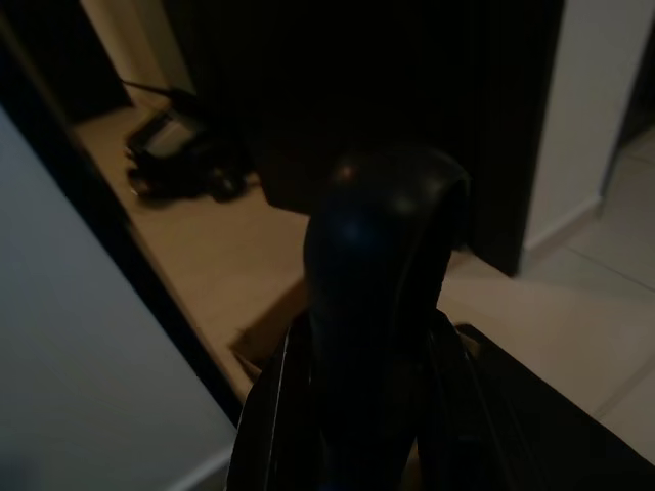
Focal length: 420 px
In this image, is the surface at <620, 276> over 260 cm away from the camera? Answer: no
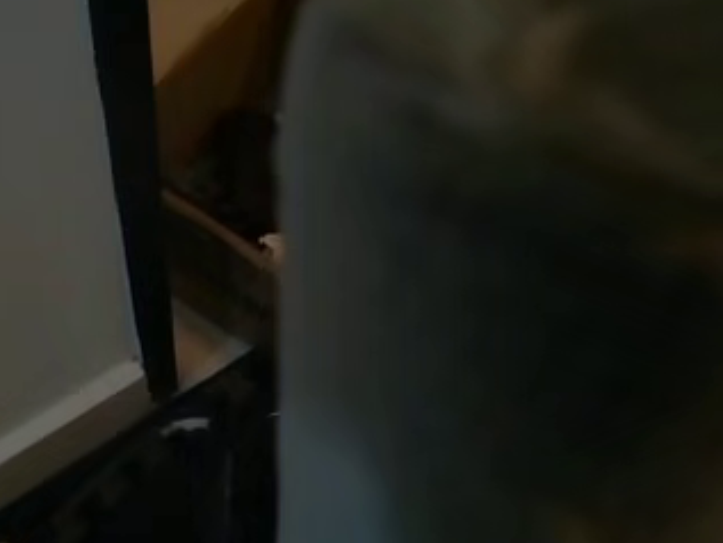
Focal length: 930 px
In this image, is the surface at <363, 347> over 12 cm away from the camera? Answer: no
